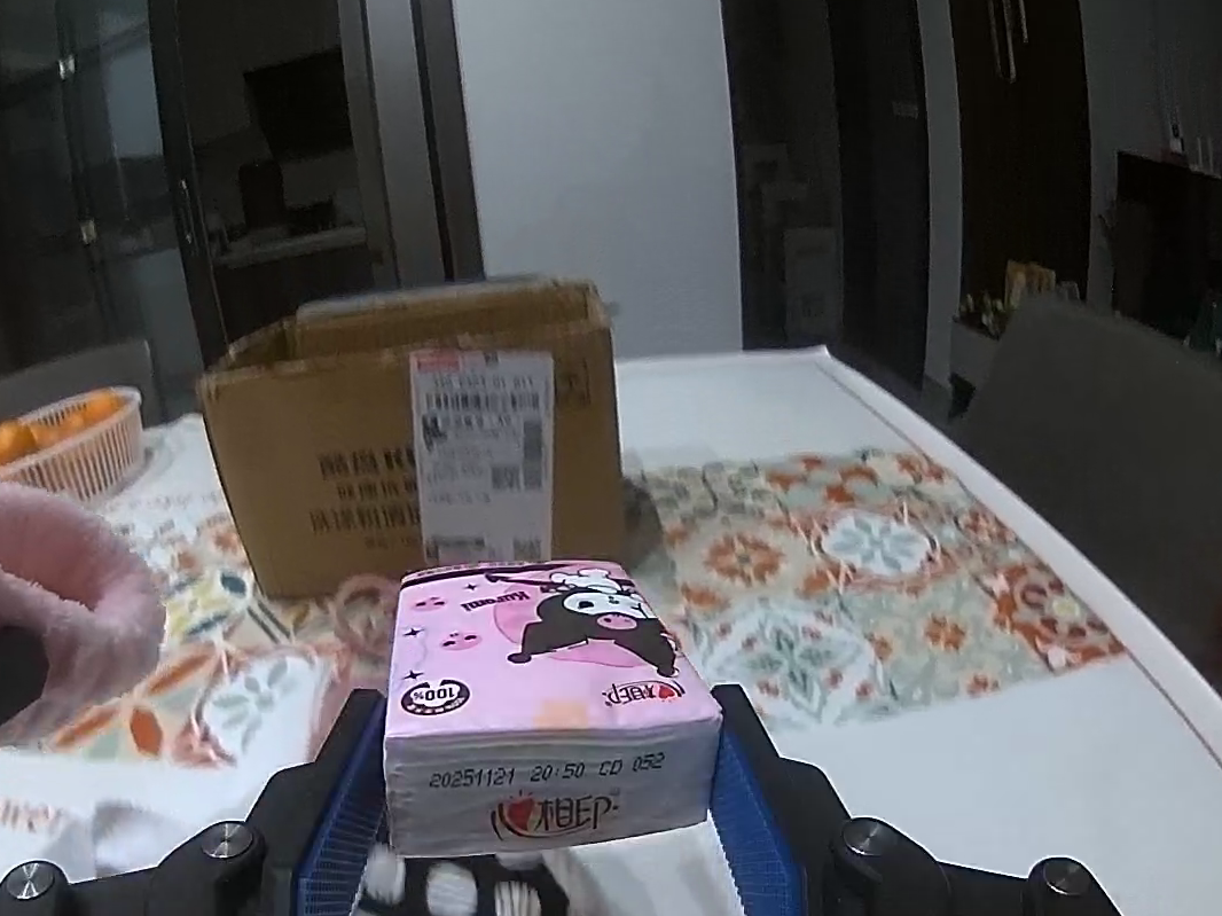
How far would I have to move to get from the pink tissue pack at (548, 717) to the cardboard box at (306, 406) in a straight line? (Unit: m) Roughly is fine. Estimated: 0.30 metres.
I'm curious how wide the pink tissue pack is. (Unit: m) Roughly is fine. roughly 0.05 metres
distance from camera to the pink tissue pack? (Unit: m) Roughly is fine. The depth is 0.10 metres.
